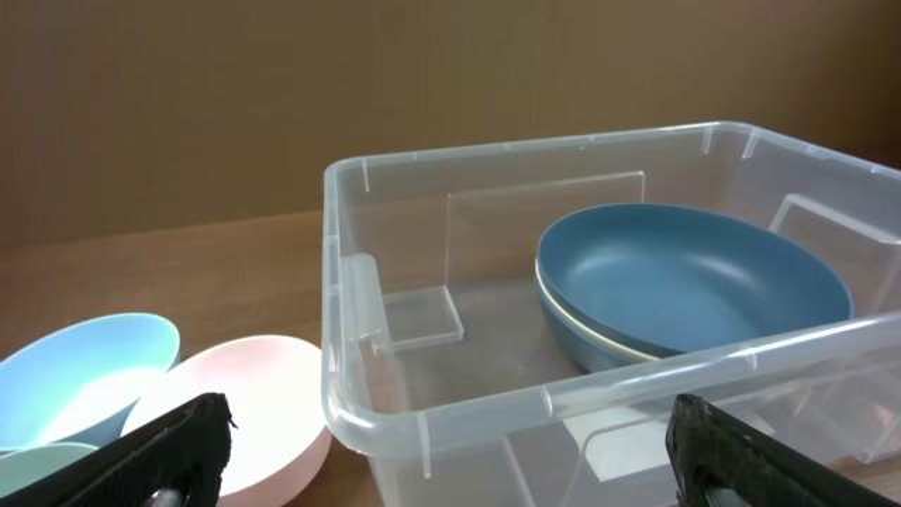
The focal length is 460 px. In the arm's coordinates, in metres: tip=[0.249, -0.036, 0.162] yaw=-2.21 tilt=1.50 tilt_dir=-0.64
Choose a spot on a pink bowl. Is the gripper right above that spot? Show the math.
Pink bowl: at (258, 368)
Where the gripper would land: below the image
Gap right in the image ≈ -0.137 m
Gap up in the image ≈ 0.165 m
Image right, in the arm's axes = (cos(yaw), sin(yaw)) = (cos(-2.21), sin(-2.21)) = (-0.597, -0.803)
Image up, in the arm's axes = (-sin(yaw), cos(yaw)) = (0.803, -0.597)
Move = gap right × image right + gap up × image up = -0.137 × (-0.597, -0.803) + 0.165 × (0.803, -0.597) = (0.214, 0.012) m
Target = tip + move = (0.249, -0.036) + (0.214, 0.012) = (0.463, -0.024) m
Distance to move = √(0.214² + 0.012²) = 0.214 m
Lined up (within 0.02 m)? 0.214 ≥ 0.02, so no
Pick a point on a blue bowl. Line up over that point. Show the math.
Blue bowl: at (668, 280)
Where the gripper would land: below the image
Gap right in the image ≈ 0.180 m
Gap up in the image ≈ 0.261 m
Image right, in the arm's axes = (cos(yaw), sin(yaw)) = (cos(-2.21), sin(-2.21)) = (-0.597, -0.803)
Image up, in the arm's axes = (-sin(yaw), cos(yaw)) = (0.803, -0.597)
Move = gap right × image right + gap up × image up = 0.180 × (-0.597, -0.803) + 0.261 × (0.803, -0.597) = (0.102, -0.300) m
Target = tip + move = (0.249, -0.036) + (0.102, -0.300) = (0.351, -0.336) m
Distance to move = √(0.102² + (-0.300)²) = 0.317 m
Lined up already (within 0.02 m)? 0.317 ≥ 0.02, so no
